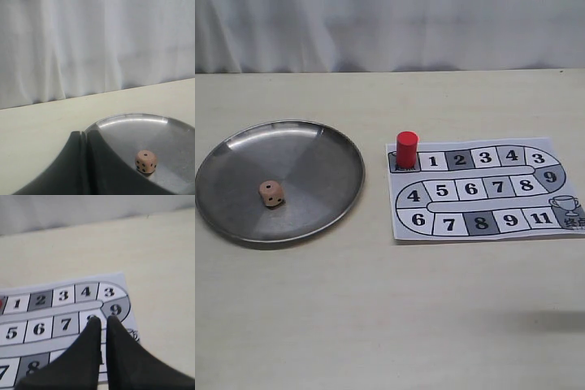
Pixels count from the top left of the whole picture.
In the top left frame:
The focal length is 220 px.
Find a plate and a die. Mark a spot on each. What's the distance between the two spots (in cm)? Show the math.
Plate: pixel (184, 148), depth ≈ 42.2 cm
Die: pixel (146, 162), depth ≈ 36.3 cm
Offset in the image plane ≈ 8.9 cm
Depth offset = 42.2 − 36.3 = 5.9 cm
Distance = √(offset in the image plane² + depth offset²) = √(8.9² + 5.9²) = 10.7 cm
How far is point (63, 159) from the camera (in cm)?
8.5
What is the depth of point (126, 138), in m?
0.465
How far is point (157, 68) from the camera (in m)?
0.725
